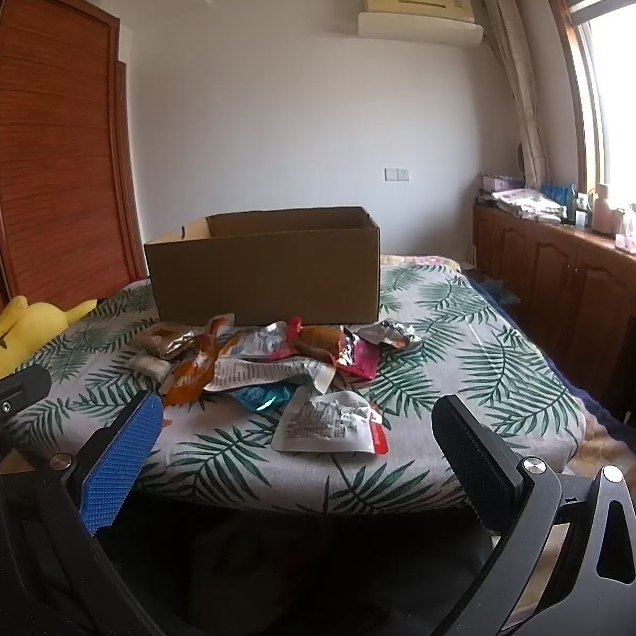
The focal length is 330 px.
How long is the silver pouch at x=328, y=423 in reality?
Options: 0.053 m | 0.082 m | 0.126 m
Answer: 0.082 m
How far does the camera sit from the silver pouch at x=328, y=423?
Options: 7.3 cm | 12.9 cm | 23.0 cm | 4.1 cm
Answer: 23.0 cm
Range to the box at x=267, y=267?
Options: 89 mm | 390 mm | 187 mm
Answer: 390 mm
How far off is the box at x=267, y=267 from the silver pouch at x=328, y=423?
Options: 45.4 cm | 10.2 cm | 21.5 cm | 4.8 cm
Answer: 21.5 cm
